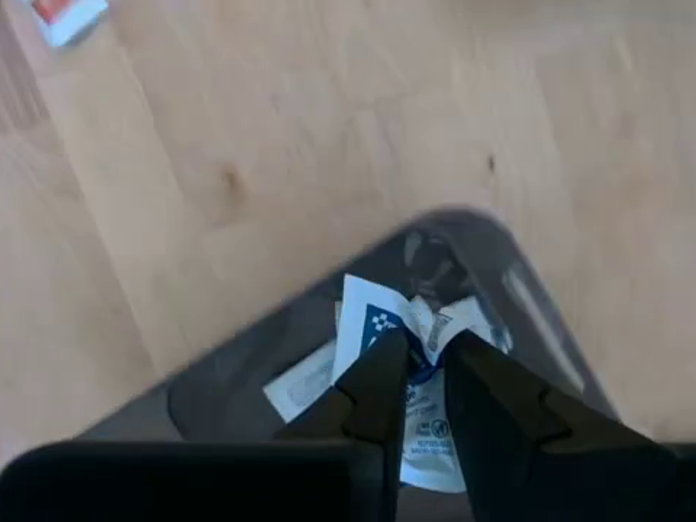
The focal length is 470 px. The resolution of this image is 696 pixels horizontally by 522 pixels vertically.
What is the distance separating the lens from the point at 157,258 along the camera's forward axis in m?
0.24

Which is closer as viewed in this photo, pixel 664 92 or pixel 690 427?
pixel 664 92

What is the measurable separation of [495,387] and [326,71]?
0.19 meters

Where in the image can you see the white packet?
[357,315]

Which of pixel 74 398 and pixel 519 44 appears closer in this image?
pixel 519 44

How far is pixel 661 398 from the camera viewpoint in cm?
24.2

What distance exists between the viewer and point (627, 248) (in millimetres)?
233

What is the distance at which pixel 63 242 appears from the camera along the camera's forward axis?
24.4cm

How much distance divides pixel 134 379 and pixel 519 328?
0.663 ft

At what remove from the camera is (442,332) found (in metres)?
0.10

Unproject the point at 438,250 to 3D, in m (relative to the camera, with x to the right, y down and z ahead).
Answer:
(0.046, -0.006, 0.236)

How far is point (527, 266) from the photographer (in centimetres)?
23.6

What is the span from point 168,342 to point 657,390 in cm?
25.9

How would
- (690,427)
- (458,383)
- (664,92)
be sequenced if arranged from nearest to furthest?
(458,383)
(664,92)
(690,427)

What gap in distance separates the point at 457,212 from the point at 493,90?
0.202 ft

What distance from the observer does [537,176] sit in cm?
23.1

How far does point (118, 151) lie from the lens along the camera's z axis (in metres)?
0.24

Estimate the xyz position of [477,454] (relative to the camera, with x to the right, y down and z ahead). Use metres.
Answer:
(0.022, 0.032, 0.078)
